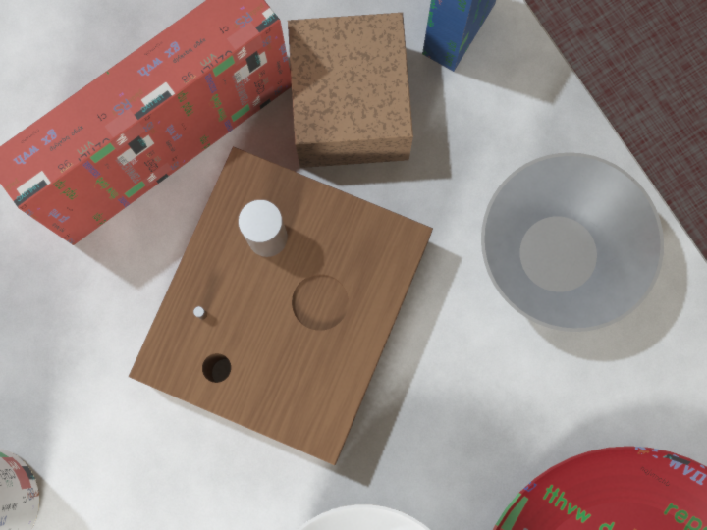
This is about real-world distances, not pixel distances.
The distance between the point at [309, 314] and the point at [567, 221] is 19.3 cm.
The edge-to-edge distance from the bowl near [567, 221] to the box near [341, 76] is 6.4 cm.
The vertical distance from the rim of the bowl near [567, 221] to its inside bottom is 4.7 cm.
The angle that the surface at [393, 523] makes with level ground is 62 degrees.
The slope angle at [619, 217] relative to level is 57 degrees.
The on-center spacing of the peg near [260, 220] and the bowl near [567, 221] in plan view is 19.7 cm.
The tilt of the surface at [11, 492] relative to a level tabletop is 90 degrees.
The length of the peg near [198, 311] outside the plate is 1.6 cm.
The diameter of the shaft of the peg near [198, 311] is 0.6 cm.
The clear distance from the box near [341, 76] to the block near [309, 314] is 1.4 cm.
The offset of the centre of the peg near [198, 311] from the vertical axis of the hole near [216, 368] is 3.6 cm.
